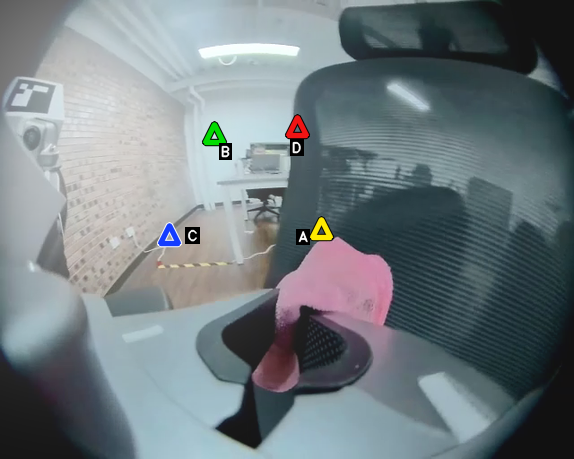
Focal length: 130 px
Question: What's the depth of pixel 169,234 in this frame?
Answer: Roughly 163 centimetres from the viewpoint.

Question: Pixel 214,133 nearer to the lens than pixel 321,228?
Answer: no

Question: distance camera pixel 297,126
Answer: 17 centimetres or so.

